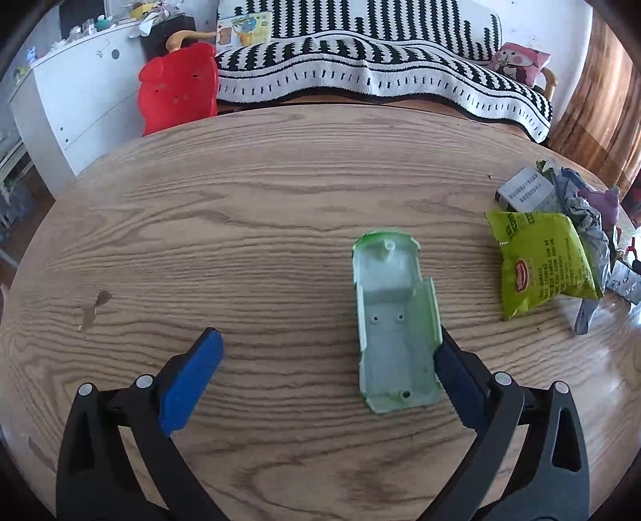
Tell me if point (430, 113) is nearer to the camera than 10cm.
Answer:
No
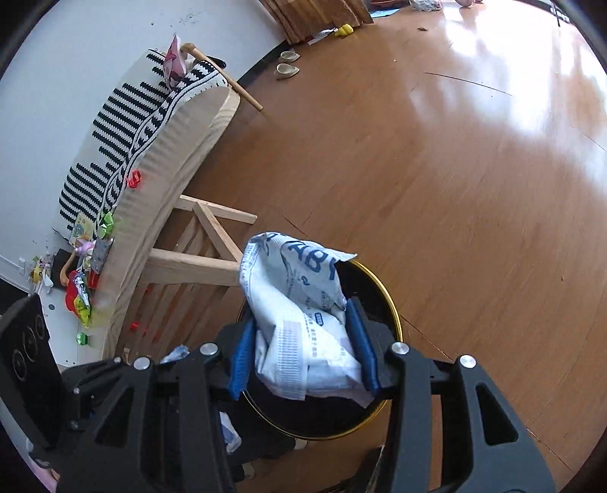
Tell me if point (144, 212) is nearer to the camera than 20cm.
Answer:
No
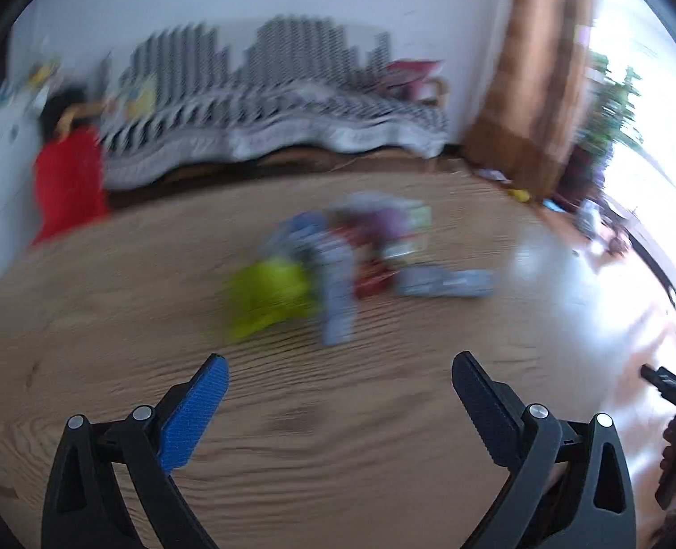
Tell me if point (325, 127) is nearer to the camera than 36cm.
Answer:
No
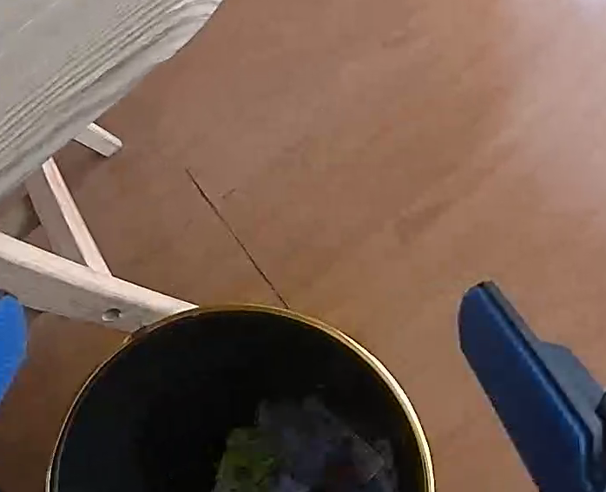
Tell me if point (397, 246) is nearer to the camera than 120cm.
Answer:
Yes
